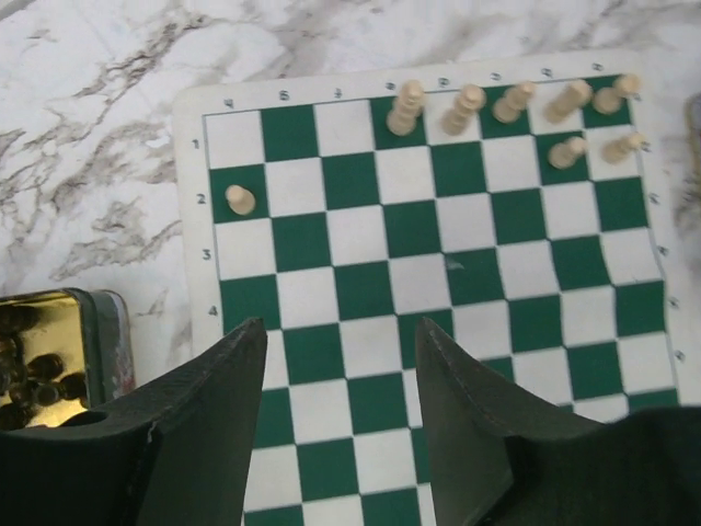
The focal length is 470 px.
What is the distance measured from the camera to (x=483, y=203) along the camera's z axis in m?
0.32

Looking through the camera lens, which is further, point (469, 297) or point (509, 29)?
point (509, 29)

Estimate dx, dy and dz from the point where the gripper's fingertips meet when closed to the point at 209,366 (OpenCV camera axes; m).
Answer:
(-0.027, 0.001, -0.047)

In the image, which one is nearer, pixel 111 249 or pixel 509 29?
pixel 111 249

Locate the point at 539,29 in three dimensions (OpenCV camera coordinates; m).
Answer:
(0.135, -0.167, 0.336)

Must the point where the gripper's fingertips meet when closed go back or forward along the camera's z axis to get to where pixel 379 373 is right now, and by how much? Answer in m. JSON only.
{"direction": "forward", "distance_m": 0.159}

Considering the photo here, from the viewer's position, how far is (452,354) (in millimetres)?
108

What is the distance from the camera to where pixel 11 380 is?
0.930 ft

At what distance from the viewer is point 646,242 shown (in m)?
0.32

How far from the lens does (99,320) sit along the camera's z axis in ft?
0.88

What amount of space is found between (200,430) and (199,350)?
0.23 m

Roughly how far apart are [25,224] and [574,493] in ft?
1.17

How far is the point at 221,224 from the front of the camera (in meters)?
0.31

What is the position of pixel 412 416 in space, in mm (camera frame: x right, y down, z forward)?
(40, 100, 306)

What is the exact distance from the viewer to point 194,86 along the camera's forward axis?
12.75 inches

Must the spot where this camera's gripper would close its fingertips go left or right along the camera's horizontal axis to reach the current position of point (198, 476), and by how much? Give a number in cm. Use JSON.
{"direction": "left", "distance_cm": 2.4}

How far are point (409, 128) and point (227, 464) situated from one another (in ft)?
0.85

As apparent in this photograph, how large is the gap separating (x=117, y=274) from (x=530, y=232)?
0.904 feet

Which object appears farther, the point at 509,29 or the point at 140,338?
the point at 509,29

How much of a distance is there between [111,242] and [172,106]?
9.9 cm

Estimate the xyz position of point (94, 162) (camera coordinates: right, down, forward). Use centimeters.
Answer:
(-16.9, -6.6, 31.7)

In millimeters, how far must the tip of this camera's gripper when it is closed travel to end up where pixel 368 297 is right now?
164

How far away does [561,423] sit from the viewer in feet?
0.22

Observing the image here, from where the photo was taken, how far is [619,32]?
33.7 centimetres

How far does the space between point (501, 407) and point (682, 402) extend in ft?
1.04
